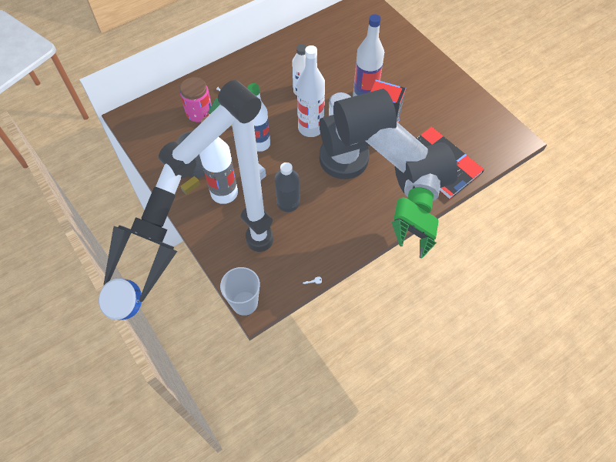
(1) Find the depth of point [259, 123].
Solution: about 1.53m
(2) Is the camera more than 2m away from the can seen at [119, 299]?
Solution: no
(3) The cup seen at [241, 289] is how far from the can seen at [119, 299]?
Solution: about 0.33m
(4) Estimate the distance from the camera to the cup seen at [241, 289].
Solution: about 1.41m
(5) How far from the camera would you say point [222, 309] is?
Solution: about 2.35m
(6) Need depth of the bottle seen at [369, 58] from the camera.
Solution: about 1.55m
